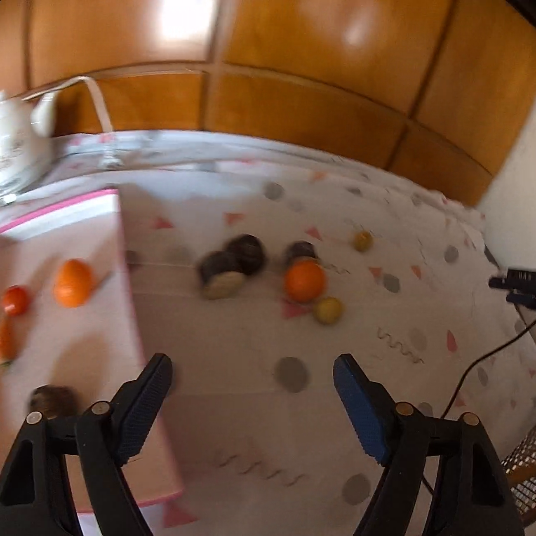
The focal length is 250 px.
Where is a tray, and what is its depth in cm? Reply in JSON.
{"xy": [88, 349], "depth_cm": 16.5}
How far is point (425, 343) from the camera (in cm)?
23.7
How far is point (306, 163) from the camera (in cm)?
39.2
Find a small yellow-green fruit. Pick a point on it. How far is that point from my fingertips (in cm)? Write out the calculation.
Where the fingertips would meet: at (252, 353), depth ≈ 13.1 cm
Small yellow-green fruit: at (329, 308), depth ≈ 21.9 cm
Forward = object depth - fingertip depth = 21.9 - 13.1 = 8.8 cm
Right of the fingertips ≈ 6.8 cm
Down from the fingertips ≈ -1.6 cm
Distance = sqrt(forward^2 + right^2 + down^2) = sqrt(8.8^2 + 6.8^2 + (-1.6)^2) = 11.2 cm
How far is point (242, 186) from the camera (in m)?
0.322
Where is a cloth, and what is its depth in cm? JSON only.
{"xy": [267, 449], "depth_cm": 15.2}
